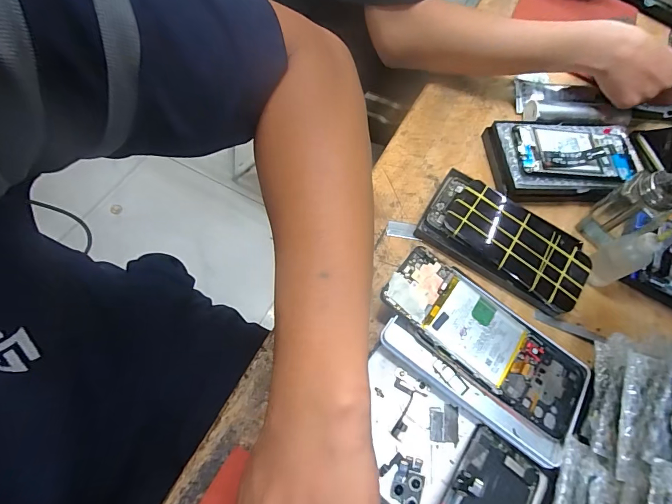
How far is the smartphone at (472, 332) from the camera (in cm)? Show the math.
Edge pixels: (394, 272), (577, 409)
True span parallel to the image plane ~ 21.0 cm
Apparent span = sqrt((577 - 394)**2 + (409 - 272)**2) = 229 px
Focal length ~ 380 px
Depth = focal length * true span / apparent span = 380 * 21.0 / 229 = 34.8 cm
